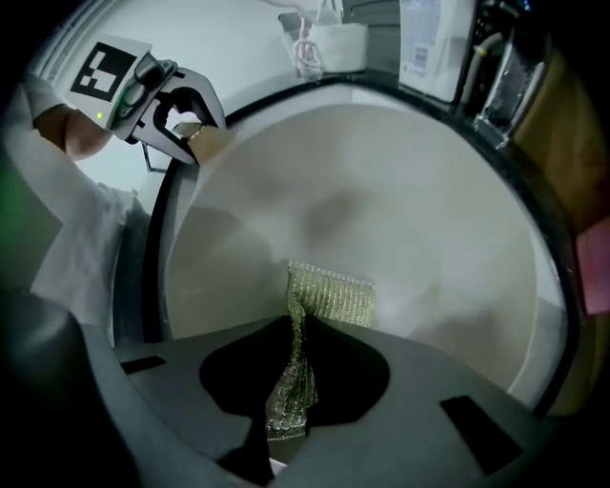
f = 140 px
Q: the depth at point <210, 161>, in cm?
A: 11.7 cm
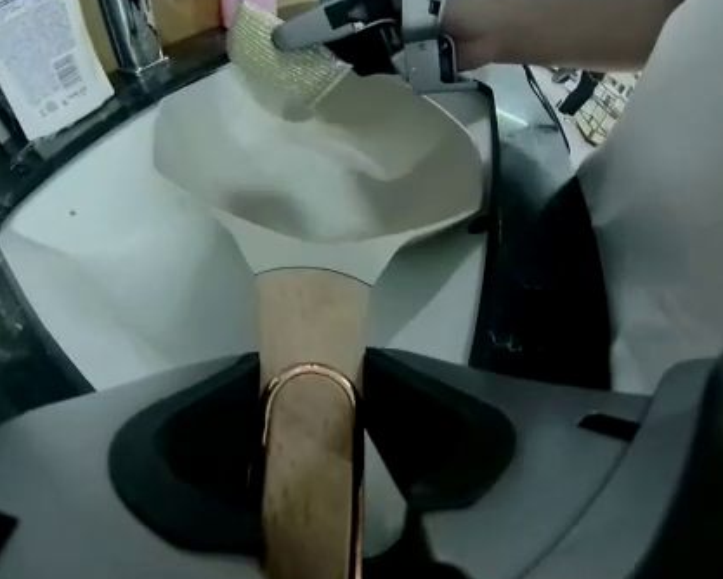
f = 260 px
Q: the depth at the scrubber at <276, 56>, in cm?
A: 17.2 cm
